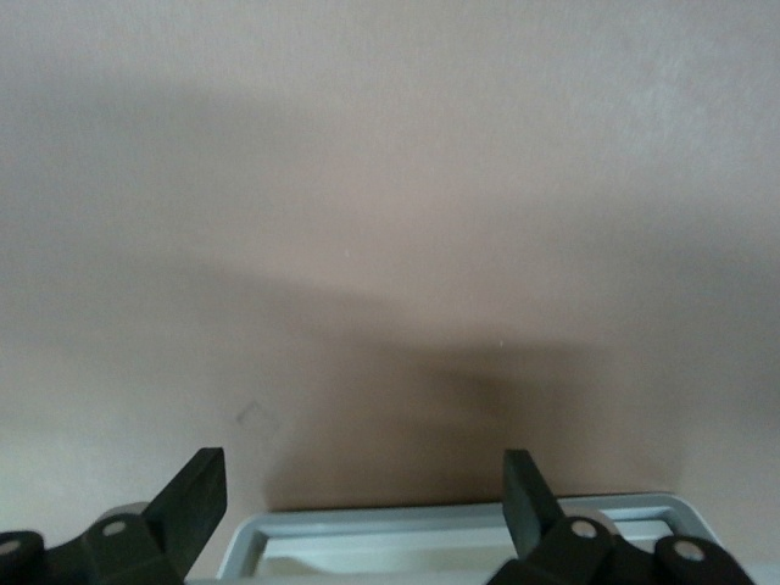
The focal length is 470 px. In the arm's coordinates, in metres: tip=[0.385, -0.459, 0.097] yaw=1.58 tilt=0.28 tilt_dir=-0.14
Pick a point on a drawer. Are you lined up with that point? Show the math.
Drawer: pixel (463, 522)
Where the gripper would land: (382, 340)
Gap right in the picture ≈ 0.047 m
Gap up in the picture ≈ -0.121 m
Picture right, in the arm's axes = (cos(yaw), sin(yaw)) = (cos(1.58), sin(1.58)) = (-0.009, 1.000)
Picture up, in the arm's axes = (-sin(yaw), cos(yaw)) = (-1.000, -0.009)
Move = gap right × picture right + gap up × picture up = 0.047 × (-0.009, 1.000) + (-0.121) × (-1.000, -0.009) = (0.121, 0.048) m
Goal = tip + move = (0.385, -0.459) + (0.121, 0.048) = (0.506, -0.411) m
Length of the move = √(0.121² + 0.048²) = 0.130 m
Lined up (within 0.02 m)? 0.130 ≥ 0.02, so no
